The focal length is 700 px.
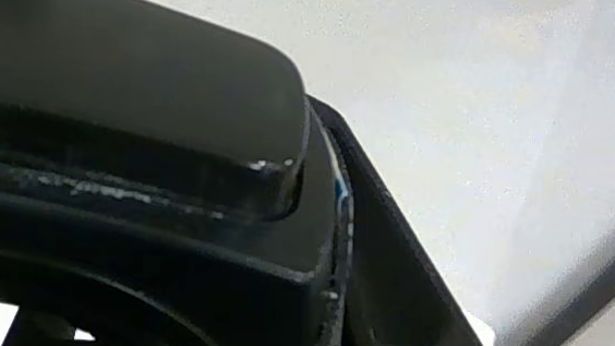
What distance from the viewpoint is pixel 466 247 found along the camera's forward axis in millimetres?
310

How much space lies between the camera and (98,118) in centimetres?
6.2

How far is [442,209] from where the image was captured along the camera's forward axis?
306mm

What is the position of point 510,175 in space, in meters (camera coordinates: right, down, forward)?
(0.074, 0.000, 0.286)

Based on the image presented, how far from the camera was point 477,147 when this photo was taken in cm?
28.6

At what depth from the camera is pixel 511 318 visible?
0.32 metres

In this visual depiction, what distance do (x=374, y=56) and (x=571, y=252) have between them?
0.10m

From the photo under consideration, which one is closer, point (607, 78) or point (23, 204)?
point (23, 204)

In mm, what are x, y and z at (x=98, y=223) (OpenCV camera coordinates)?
(-19, 5, 61)

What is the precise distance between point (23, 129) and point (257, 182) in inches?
0.89

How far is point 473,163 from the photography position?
29.0 centimetres

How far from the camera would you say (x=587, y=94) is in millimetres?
260

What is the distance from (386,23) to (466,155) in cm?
6.1

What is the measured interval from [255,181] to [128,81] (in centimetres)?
1.7

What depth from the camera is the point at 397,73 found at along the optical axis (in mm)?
283

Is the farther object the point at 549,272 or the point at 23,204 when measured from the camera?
the point at 549,272

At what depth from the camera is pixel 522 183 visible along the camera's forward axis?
0.938ft

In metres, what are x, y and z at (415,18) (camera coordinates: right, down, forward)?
(0.038, -0.057, 0.269)

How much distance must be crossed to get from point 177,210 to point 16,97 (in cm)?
1.8
